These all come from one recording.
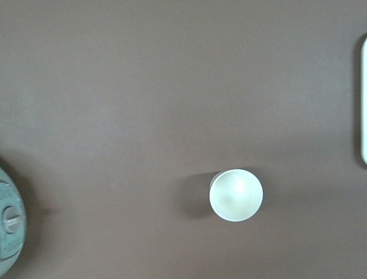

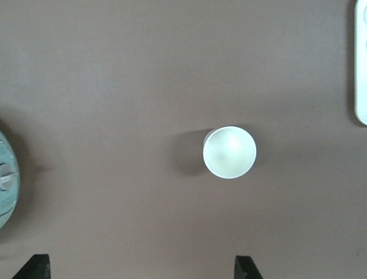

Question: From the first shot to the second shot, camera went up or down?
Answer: down

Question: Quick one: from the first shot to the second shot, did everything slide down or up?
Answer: up

